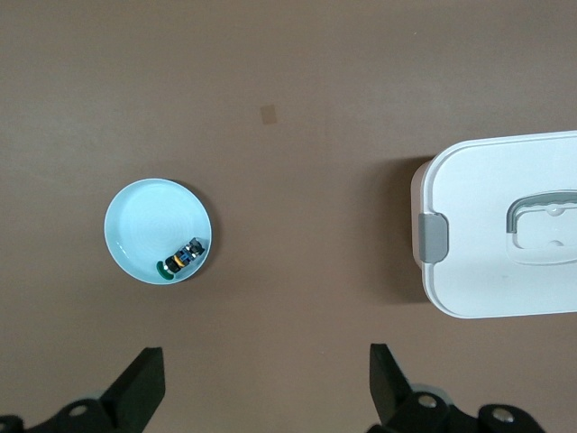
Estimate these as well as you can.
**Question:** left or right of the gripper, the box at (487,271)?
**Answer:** right

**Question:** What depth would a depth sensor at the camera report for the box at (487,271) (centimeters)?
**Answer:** 45.0

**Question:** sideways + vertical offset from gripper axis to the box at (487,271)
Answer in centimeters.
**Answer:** 26.4 right, 2.9 down

